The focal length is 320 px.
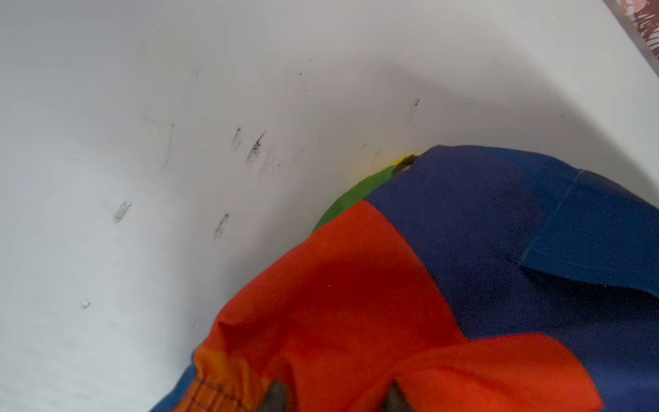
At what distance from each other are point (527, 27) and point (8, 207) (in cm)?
28.1

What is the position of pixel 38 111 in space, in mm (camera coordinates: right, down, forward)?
(-113, -34, 128)

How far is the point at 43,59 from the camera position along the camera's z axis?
12.8 centimetres

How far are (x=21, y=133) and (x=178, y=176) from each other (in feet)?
0.185

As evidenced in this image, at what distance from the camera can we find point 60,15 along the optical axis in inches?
5.08

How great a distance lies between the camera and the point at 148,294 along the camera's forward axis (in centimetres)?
14.2

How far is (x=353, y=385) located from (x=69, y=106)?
14.4 centimetres

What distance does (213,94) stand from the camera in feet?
0.485

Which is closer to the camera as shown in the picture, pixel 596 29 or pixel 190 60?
pixel 190 60

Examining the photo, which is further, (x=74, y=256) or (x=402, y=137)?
(x=402, y=137)

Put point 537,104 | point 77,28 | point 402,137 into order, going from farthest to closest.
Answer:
point 537,104 → point 402,137 → point 77,28

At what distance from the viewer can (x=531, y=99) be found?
0.208 metres

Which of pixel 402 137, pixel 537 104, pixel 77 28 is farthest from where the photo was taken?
pixel 537 104

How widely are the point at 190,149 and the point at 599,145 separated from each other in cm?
26.9

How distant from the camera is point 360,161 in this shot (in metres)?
0.172

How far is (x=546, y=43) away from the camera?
21.1 centimetres

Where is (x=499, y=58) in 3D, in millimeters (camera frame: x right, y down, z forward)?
(104, -84, 199)

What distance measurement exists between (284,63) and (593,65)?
219 mm

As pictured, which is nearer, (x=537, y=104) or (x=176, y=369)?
(x=176, y=369)

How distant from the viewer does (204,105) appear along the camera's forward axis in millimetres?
147

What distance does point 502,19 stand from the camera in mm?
198

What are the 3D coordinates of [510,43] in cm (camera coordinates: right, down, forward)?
(11.2, -9.4, 20.1)

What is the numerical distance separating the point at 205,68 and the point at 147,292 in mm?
95
